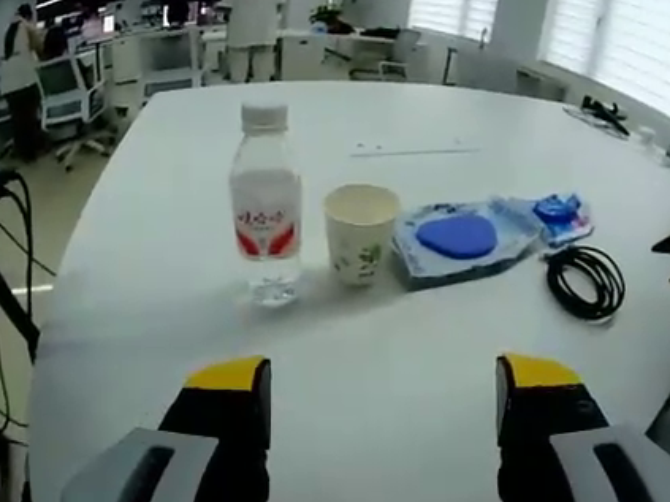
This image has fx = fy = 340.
Is it the point at (591, 73) or the point at (634, 170) that's farther from the camera?
the point at (591, 73)
Quick one: depth of the point at (216, 51), in meters?
2.508 meters
From the camera, how far is the point at (586, 94), in meters?
1.912 meters
